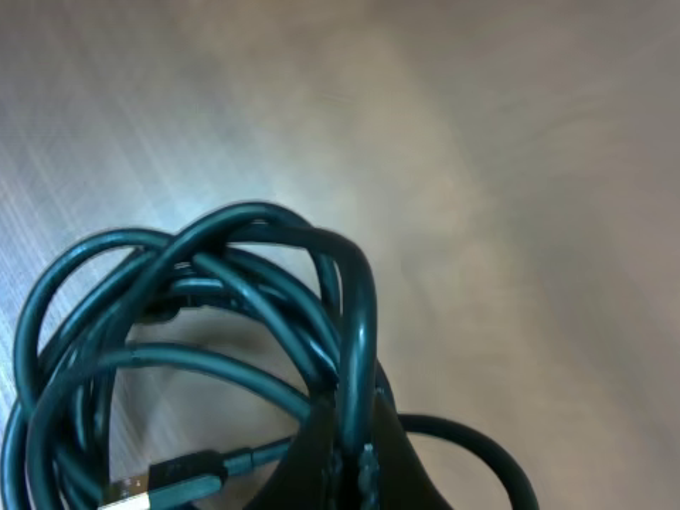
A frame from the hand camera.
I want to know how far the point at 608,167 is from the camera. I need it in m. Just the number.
0.256
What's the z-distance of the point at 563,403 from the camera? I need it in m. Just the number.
0.220
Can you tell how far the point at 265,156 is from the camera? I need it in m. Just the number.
0.214
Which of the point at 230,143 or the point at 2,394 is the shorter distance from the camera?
point at 2,394
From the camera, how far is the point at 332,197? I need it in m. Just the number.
0.217
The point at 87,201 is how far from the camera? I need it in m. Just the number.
0.193
